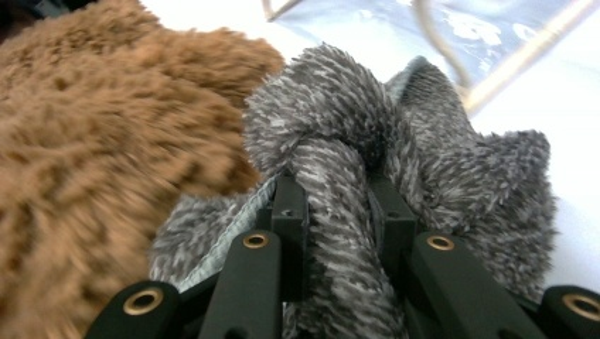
The point at <23, 89> and the point at <297, 34>: which is further from the camera?
the point at <297, 34>
Can you tell how far the point at <411, 44> is from the camera?
25.0 cm
Give me the depth of the point at <177, 270>.
9.0 cm
From where this photo was taken, how far away is the point at <314, 67>?
9.4 cm
What's the range from the camera to the point at <293, 112>?
9.2 cm
Along the viewing direction, how far away is the point at <413, 204>?
9.5 cm
